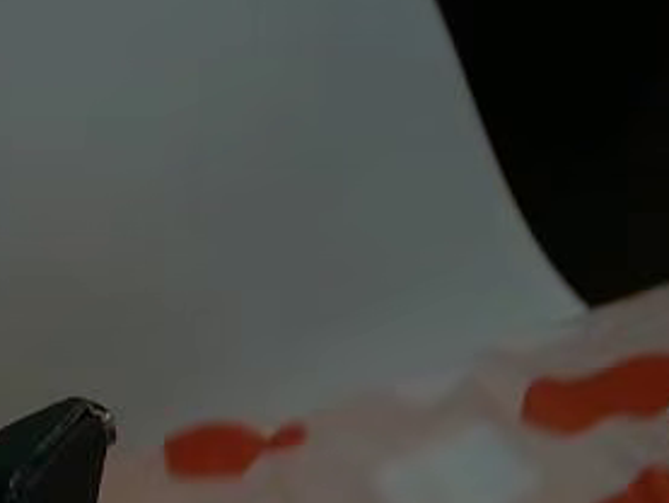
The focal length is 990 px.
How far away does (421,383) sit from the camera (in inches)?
16.14

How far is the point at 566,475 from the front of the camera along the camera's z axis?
35.5 centimetres

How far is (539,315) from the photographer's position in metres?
0.56

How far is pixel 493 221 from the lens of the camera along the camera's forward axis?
0.54 m

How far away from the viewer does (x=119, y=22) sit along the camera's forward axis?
0.42m

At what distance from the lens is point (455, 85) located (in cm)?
52.3

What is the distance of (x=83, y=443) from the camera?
10.1 cm
